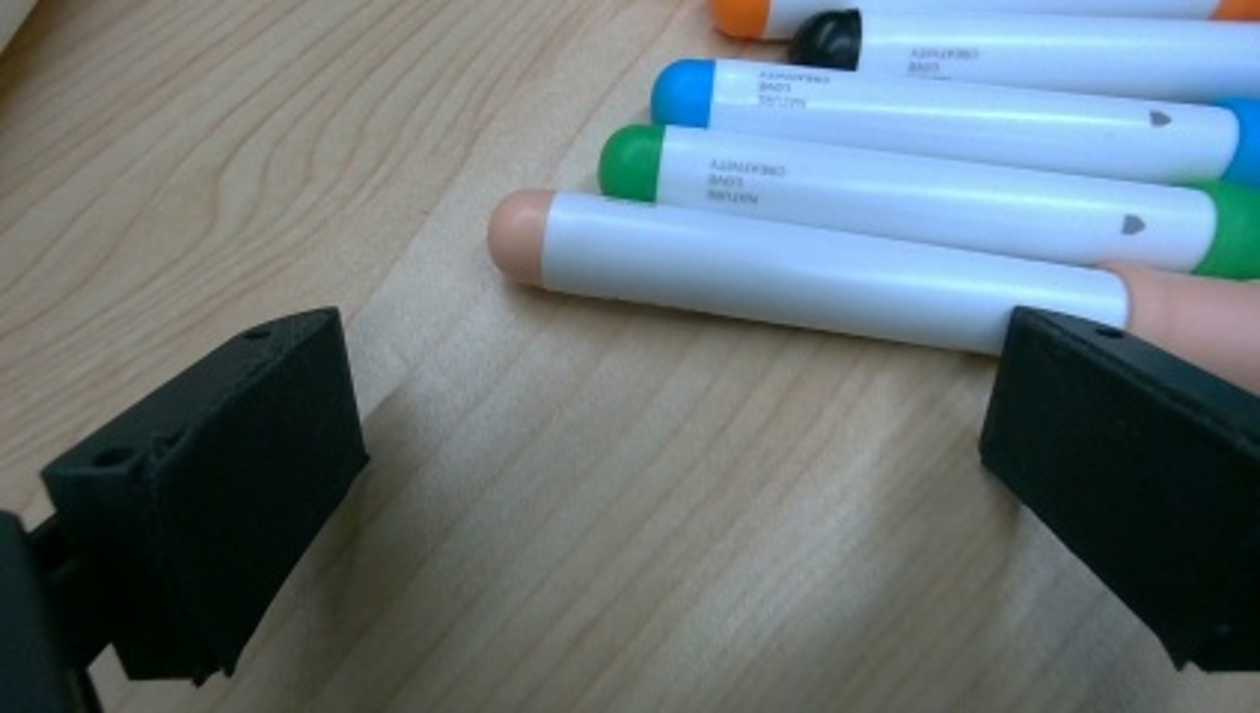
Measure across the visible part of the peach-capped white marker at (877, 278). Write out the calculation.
True span ~ 1.4 cm
Edge pixels: (869, 337), (883, 240)
Span in pixels = sqrt((883 - 869)**2 + (337 - 240)**2) = 98 px
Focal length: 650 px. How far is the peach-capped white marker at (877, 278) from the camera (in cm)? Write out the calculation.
Depth = focal length * true span / span in pixels = 650 * 1.4 / 98 = 9.3 cm
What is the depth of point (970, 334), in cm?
8.9
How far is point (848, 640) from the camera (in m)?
0.087
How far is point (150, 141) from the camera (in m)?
0.114
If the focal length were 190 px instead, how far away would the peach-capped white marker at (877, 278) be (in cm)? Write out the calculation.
Depth = focal length * true span / span in pixels = 190 * 1.4 / 98 = 2.7 cm
